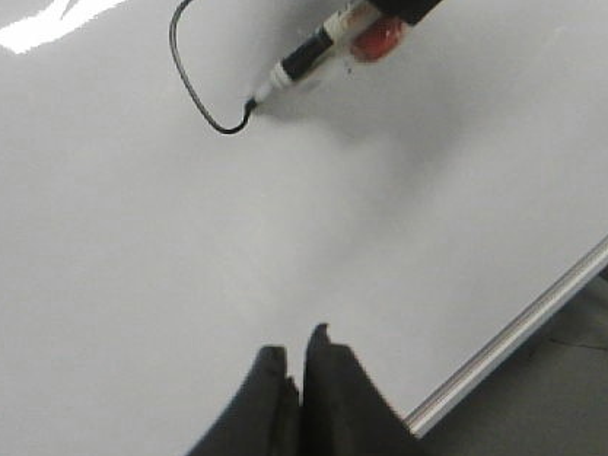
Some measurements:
- So how far away from us is the point at [538, 452] in this picture?
(A) 4448 millimetres
(B) 2300 millimetres
(C) 8603 millimetres
(D) 1189 millimetres
- D
- Please give distance of the point at [583, 324] from the point at [535, 429].
(A) 241 millimetres
(B) 407 millimetres
- A
- Tell me how far into the scene the point at [301, 217] sits, measured from the camera.
(A) 183 millimetres
(B) 88 millimetres
(C) 796 millimetres
(D) 382 millimetres
- D
- For this image, is the camera closer to the point at [9, 159] or not, when compared with the point at [583, 324]?
(A) Yes
(B) No
- A
- What's the straight distance from the point at [573, 45] over to the point at [301, 217]?
(A) 98 millimetres
(B) 213 millimetres
- B
- Distance between the point at [9, 159] and the point at [16, 386] please
(A) 101 millimetres
(B) 59 millimetres
- A
- At what distance from the camera does the point at [573, 45] appear?
(A) 450 millimetres
(B) 915 millimetres
- A
